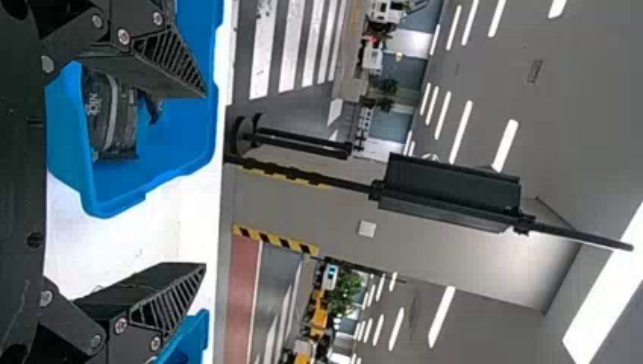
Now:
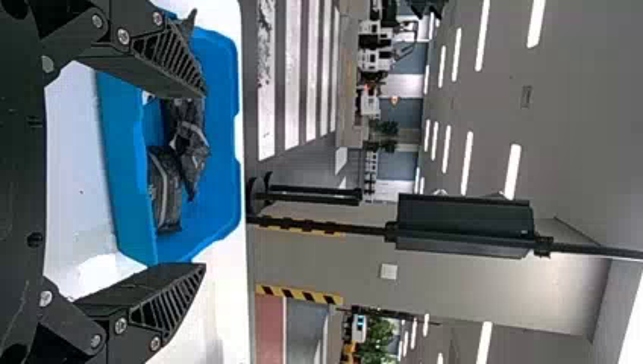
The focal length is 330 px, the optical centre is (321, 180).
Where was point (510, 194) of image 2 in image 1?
[498, 168]
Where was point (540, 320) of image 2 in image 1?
[502, 291]
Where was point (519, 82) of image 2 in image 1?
[531, 54]
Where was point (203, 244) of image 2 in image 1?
[165, 178]
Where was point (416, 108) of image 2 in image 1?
[419, 69]
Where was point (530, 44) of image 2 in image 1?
[551, 15]
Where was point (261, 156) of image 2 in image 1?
[252, 96]
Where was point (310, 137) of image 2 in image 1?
[306, 83]
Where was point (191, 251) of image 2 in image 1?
[146, 183]
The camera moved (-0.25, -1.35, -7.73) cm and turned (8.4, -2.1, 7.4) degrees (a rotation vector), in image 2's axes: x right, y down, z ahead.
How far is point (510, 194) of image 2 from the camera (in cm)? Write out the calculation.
Match in image 1: (498, 168)
Lens distortion: small
Without the rotation = (498, 168) rotated by (-8.4, 2.1, -7.4) degrees = (514, 193)
Parallax in x = 514 - 510 = 4 px, too small to triangulate
Estimated depth ≈ 419.6 cm
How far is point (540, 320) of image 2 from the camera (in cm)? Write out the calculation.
Match in image 1: (502, 291)
Lens distortion: small
Without the rotation = (502, 291) rotated by (-8.4, 2.1, -7.4) degrees = (547, 323)
Parallax in x = 547 - 540 = 7 px, too small to triangulate
Estimated depth ≈ 250.0 cm
